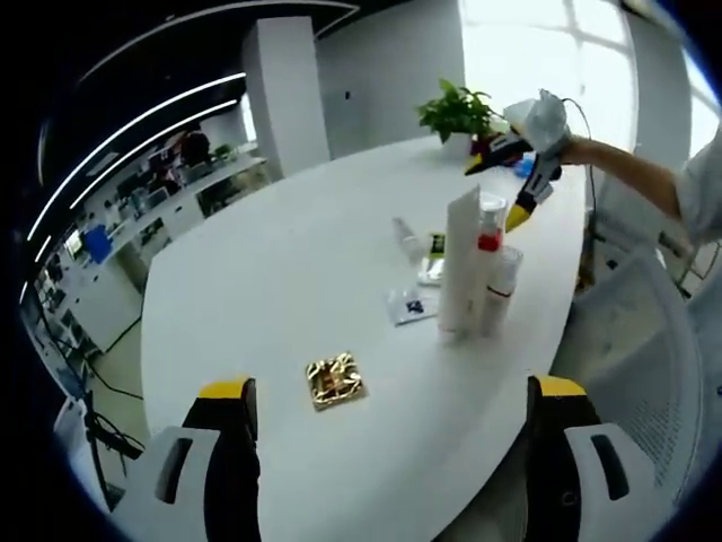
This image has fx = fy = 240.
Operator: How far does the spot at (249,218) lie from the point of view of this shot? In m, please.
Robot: The camera is 0.682 meters from the spot at (249,218).
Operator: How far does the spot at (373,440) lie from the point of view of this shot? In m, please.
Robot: The camera is 0.204 meters from the spot at (373,440).
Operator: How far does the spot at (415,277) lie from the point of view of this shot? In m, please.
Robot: The camera is 0.385 meters from the spot at (415,277).
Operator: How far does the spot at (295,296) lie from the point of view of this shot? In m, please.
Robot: The camera is 0.380 meters from the spot at (295,296).
